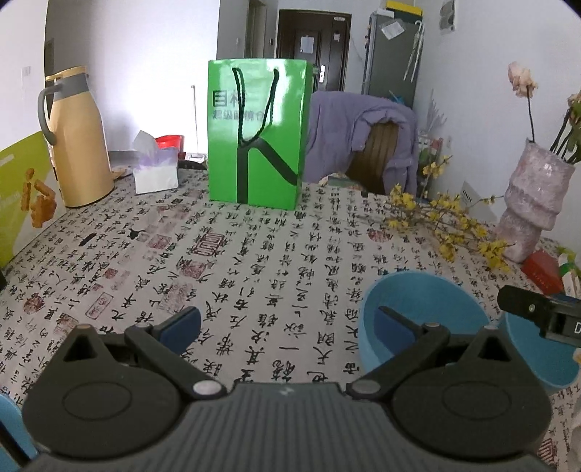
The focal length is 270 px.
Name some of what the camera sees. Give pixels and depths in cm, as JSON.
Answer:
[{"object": "tissue box", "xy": [156, 174], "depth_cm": 55.4}, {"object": "glossy green paper bag", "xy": [256, 134], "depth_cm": 46.4}, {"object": "tan jug", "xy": [78, 145], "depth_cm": 43.9}]

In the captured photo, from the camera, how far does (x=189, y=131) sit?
280.9cm

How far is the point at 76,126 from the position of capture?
415 mm

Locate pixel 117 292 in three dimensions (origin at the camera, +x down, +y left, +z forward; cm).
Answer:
(7.2, 24.3, 32.7)

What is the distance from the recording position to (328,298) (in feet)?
1.164

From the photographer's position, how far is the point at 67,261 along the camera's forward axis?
0.359 meters

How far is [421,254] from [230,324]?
0.346 meters

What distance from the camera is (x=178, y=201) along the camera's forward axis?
1.787 ft

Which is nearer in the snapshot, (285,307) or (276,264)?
(285,307)

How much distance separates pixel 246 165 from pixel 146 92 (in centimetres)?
306.4

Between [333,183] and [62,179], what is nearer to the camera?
[62,179]

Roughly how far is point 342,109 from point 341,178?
33.8cm

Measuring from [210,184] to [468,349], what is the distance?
0.539m

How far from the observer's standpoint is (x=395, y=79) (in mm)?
2480

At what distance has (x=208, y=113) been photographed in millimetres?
455

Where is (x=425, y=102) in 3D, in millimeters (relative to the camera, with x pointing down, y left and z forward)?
(-1358, -1346, 2157)

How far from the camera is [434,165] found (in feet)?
1.495

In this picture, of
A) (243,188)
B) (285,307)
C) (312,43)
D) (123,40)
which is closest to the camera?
(285,307)
